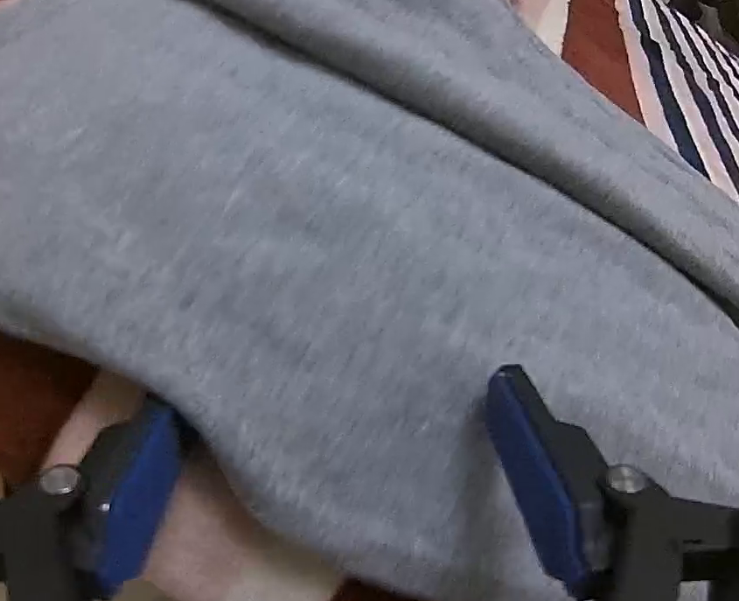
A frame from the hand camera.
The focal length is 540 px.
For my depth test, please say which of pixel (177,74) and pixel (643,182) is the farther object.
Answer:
pixel (643,182)
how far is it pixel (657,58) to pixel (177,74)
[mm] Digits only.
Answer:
598
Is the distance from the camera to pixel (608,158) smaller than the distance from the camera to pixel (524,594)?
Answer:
No
